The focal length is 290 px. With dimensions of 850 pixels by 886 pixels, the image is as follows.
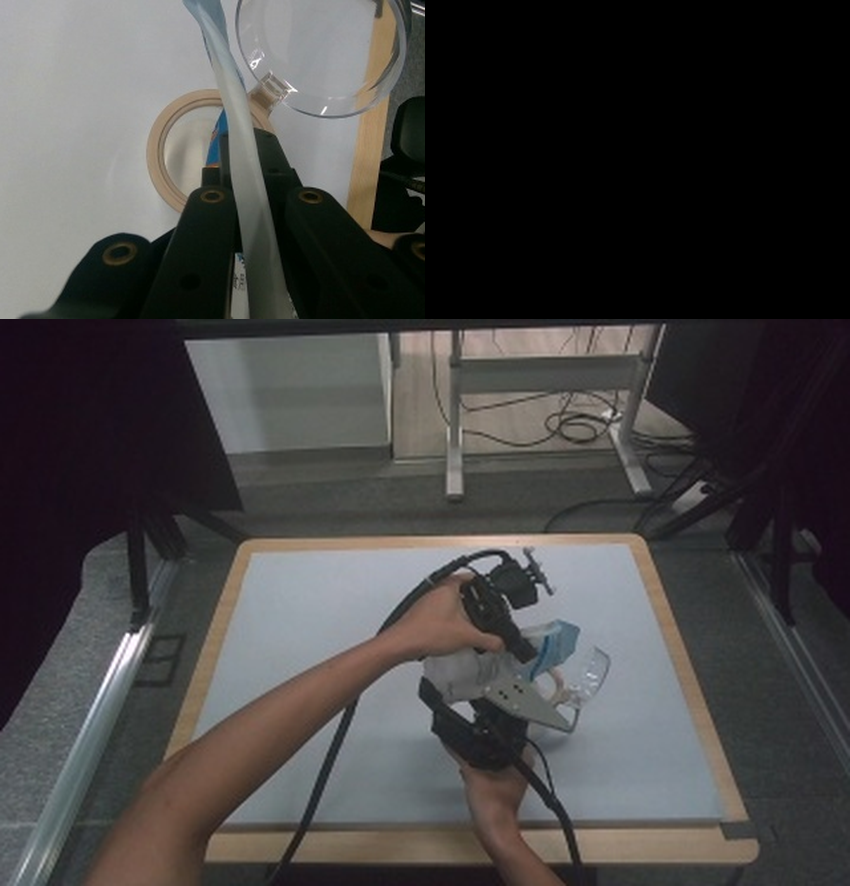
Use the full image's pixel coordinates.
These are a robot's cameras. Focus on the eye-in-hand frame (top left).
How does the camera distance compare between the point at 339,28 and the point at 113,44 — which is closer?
the point at 113,44

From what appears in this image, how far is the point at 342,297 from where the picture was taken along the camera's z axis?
0.163ft

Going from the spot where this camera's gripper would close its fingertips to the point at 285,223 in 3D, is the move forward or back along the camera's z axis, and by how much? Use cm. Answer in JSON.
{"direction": "back", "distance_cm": 3.3}

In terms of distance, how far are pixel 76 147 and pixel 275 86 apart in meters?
0.18

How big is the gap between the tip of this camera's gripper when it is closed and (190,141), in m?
0.16

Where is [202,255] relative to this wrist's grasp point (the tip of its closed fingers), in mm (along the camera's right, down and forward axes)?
(-12, 24, -48)

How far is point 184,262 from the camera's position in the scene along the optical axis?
0.06 metres

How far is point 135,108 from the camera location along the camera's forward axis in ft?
0.86

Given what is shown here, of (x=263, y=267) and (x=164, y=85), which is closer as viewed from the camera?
(x=263, y=267)

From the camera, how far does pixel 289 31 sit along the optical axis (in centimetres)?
29.6

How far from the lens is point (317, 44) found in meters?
0.30

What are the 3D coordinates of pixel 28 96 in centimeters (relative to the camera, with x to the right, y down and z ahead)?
(-15.5, -5.3, 25.0)

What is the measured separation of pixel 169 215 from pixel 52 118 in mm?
129

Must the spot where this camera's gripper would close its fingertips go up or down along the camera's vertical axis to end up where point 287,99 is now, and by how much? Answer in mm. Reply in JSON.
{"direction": "up", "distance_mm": 30}

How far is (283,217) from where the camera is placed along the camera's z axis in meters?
0.08

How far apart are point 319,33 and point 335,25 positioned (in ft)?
0.07

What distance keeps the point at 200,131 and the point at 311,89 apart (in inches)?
4.87

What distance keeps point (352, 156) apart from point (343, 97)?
0.16 meters

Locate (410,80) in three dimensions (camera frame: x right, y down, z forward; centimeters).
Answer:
(75.9, -30.2, 106.0)

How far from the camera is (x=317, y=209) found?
7.2 centimetres

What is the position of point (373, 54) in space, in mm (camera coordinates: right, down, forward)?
(184, -120, 318)

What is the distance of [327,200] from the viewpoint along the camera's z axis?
0.247 ft

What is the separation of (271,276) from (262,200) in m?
0.02

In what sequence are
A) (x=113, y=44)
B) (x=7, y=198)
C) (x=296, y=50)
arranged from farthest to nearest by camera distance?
(x=296, y=50) → (x=113, y=44) → (x=7, y=198)

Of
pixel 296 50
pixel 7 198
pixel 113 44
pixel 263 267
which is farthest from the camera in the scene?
pixel 296 50

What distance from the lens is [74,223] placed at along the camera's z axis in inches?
9.47

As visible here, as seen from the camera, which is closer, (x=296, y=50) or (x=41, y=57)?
(x=41, y=57)
